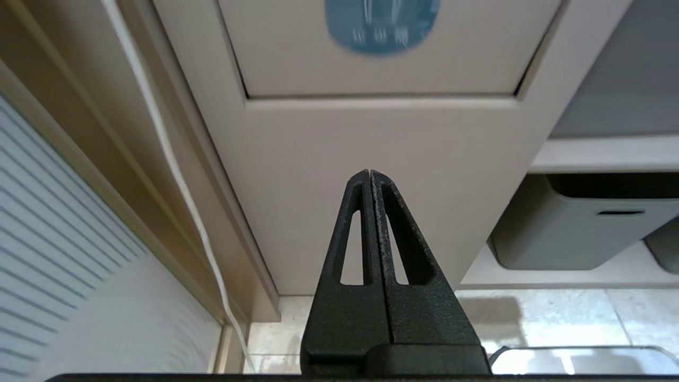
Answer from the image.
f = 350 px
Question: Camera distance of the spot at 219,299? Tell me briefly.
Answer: The spot at 219,299 sits about 23.5 inches away.

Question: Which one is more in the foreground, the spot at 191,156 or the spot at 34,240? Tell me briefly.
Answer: the spot at 34,240

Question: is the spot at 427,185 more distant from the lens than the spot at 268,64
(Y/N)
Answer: Y

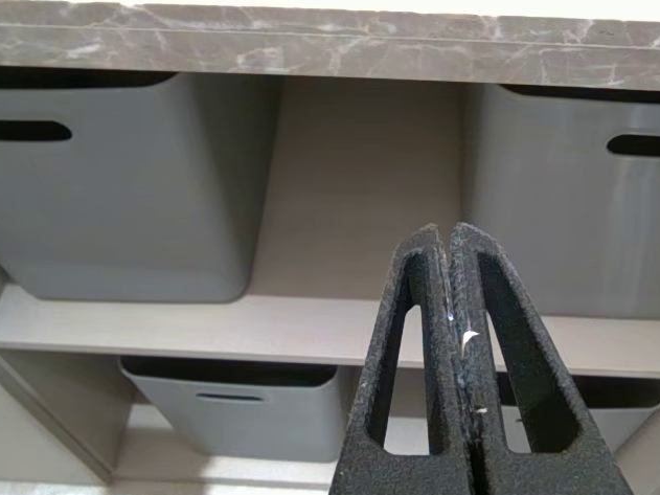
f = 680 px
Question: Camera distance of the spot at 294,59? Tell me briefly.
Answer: The spot at 294,59 sits about 11.6 inches away.

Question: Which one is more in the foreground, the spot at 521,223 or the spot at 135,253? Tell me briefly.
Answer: the spot at 521,223

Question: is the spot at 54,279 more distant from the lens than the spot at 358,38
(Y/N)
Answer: Y

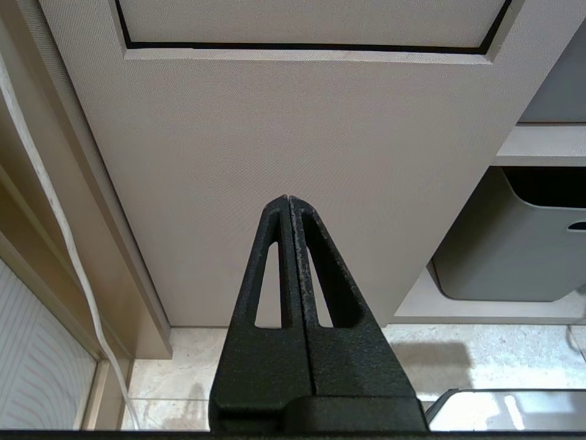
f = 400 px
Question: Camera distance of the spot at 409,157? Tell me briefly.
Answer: The spot at 409,157 sits about 15.9 inches away.

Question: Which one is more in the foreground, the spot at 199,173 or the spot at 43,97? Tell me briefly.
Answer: the spot at 43,97

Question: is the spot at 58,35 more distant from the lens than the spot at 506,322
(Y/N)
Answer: N

